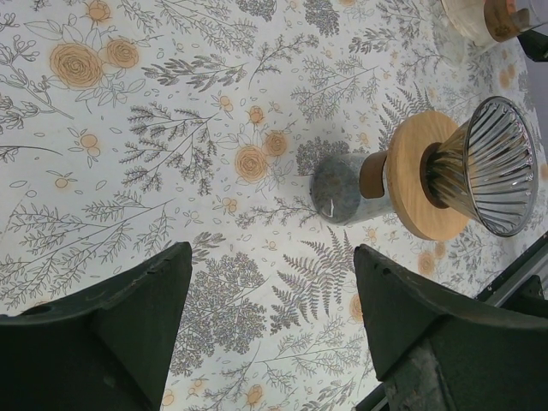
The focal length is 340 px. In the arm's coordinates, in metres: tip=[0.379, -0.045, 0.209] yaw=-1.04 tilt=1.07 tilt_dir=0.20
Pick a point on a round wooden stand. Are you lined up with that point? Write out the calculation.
Round wooden stand: pixel (429, 222)
Where the gripper would land, going straight down: (169, 247)
Error right in the picture ≈ 0.191 m
Error up in the picture ≈ 0.025 m
Picture right, in the arm's axes = (cos(yaw), sin(yaw)) = (cos(-1.04), sin(-1.04)) = (0.506, -0.862)
Picture up, in the arm's axes = (-sin(yaw), cos(yaw)) = (0.862, 0.506)
Move = error right · picture right + error up · picture up = 0.191 · (0.506, -0.862) + 0.025 · (0.862, 0.506) = (0.118, -0.152) m
Target = tip + move = (0.379, -0.045) + (0.118, -0.152) = (0.497, -0.197) m
Length of the move = √(0.118² + (-0.152)²) = 0.192 m
Lined up (within 0.02 m)? 0.192 ≥ 0.02, so no
